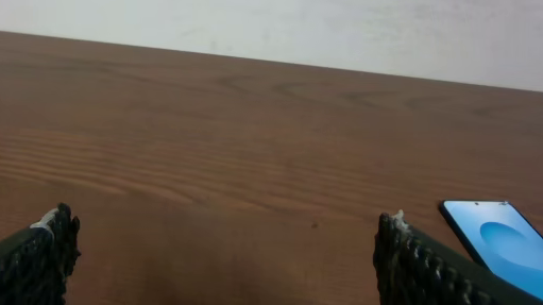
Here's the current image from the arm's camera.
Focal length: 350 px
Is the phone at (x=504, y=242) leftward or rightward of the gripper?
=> right
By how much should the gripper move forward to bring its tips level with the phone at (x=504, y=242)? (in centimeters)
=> 15.1
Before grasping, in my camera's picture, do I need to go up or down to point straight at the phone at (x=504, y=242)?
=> down
